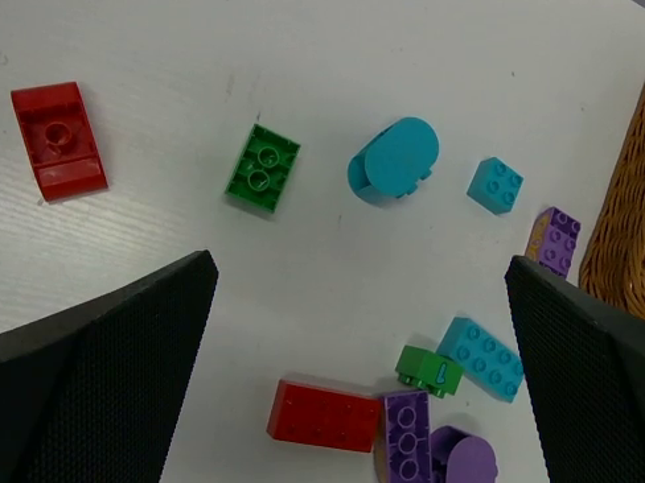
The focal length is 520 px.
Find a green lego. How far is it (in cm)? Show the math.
Pixel: (258, 178)
Edges: (249, 200), (278, 135)
Size in the image = √((278 − 249)² + (200 − 135)²) = 71 px
True size ≈ 4.4 cm
Distance = focal length × true size / size in the image = 520 × 4.4 / 71 = 32.2 cm
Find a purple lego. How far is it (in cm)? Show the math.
Pixel: (402, 448)
Edges: (376, 446), (430, 443)
Size in the image = √((430 − 376)² + (446 − 443)²) = 54 px
True size ≈ 3.5 cm
Distance = focal length × true size / size in the image = 520 × 3.5 / 54 = 33.7 cm
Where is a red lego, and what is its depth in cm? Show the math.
Pixel: (58, 139)
Edges: (43, 88), (75, 194)
Size in the image = √((75 − 43)² + (194 − 88)²) = 111 px
True size ≈ 5.8 cm
Distance = focal length × true size / size in the image = 520 × 5.8 / 111 = 27.2 cm
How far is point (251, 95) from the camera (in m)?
0.336
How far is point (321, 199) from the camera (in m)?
0.346
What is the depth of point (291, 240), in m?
0.333
